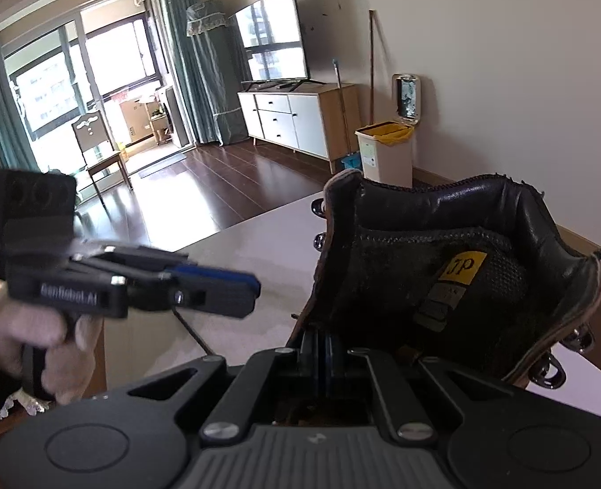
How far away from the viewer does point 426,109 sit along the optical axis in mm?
1585

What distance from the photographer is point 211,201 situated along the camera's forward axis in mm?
2294

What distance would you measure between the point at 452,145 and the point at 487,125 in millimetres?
261

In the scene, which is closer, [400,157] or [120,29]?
[400,157]

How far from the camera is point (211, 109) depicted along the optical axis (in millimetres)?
3285

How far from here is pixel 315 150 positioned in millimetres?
2251

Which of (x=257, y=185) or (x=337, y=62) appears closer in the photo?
(x=337, y=62)

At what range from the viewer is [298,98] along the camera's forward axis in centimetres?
211.3

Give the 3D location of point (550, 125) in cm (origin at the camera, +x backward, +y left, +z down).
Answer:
(-99.2, -100.2, -50.6)

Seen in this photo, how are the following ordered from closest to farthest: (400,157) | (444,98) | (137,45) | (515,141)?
(515,141), (444,98), (400,157), (137,45)

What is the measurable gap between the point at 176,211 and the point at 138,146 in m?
2.359

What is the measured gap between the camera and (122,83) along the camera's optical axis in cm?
356.0

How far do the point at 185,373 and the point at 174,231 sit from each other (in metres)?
2.133

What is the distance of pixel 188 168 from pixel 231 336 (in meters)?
3.116

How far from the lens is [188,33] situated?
2794mm

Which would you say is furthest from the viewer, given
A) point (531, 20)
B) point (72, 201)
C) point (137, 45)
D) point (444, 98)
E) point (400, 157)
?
point (137, 45)

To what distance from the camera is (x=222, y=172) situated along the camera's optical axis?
9.032 ft

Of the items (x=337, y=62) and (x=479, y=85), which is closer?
(x=479, y=85)

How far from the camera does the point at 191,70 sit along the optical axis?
10.197 ft

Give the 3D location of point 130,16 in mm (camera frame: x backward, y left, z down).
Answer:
(-3219, 2319, -3097)

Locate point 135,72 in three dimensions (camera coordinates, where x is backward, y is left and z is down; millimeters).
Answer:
(-3609, 2233, -2336)

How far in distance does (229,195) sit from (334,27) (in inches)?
54.67

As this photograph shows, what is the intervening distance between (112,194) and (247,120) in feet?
5.376
